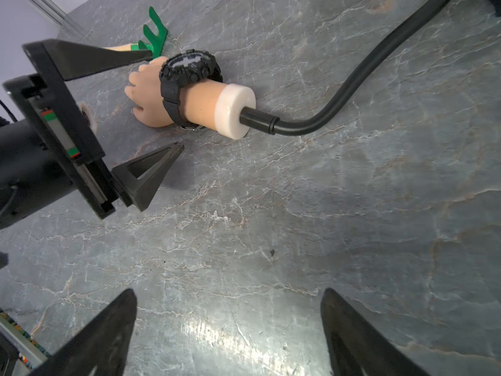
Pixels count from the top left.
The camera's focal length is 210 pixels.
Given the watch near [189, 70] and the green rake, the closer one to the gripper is the watch.
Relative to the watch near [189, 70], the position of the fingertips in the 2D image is lower.
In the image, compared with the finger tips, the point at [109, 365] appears lower.
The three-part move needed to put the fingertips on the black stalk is 0.103 m to the right, 0.075 m up and 0.135 m forward.
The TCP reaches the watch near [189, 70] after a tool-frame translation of 0.038 m to the left, 0.088 m up and 0.165 m forward.
